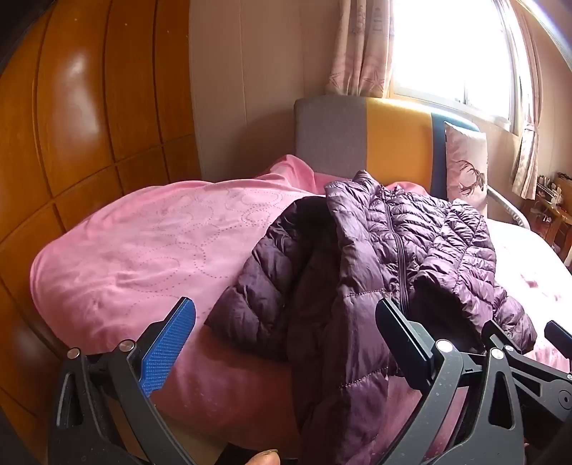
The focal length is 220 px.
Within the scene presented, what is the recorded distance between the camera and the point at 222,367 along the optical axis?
214 mm

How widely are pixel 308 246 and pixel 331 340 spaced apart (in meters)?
0.224

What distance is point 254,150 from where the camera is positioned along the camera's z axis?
146.4cm

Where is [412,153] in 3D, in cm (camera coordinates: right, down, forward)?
(68.9, -46.1, 99.5)

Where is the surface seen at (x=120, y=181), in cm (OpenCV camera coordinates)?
(-86.5, -29.8, 88.9)

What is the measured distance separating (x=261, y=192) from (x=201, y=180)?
4.182 feet

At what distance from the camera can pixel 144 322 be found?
0.255 m

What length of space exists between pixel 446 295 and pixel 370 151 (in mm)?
1047

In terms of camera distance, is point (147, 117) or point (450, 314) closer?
point (450, 314)

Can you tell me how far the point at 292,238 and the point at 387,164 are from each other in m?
0.945

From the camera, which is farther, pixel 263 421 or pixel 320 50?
pixel 320 50

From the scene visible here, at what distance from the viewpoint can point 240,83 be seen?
1230mm

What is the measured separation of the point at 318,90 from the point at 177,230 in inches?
49.17

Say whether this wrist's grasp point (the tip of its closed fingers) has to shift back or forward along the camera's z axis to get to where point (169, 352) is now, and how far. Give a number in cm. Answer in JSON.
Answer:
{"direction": "back", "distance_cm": 5.1}

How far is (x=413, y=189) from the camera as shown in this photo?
0.966 metres

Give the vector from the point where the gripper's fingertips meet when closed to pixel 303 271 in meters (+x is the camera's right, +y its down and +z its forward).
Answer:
(0.024, 0.011, 0.169)

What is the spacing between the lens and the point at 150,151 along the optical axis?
1063 millimetres

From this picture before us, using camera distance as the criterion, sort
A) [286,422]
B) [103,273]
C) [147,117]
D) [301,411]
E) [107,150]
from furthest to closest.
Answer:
[147,117] → [107,150] → [103,273] → [286,422] → [301,411]

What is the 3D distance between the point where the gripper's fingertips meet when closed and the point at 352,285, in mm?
53

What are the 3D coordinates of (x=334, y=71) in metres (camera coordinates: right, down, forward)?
(0.286, -0.985, 1.009)

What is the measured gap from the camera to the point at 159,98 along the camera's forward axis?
3.290 ft

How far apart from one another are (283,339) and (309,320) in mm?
42

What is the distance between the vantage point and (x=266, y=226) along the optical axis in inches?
17.56

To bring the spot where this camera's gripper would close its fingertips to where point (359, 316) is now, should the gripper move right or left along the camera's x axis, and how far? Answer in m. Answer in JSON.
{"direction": "right", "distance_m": 0.048}

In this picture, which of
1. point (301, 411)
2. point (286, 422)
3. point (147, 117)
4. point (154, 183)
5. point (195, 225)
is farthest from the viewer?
point (154, 183)

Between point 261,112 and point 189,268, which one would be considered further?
point 261,112

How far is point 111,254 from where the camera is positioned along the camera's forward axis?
38.6cm
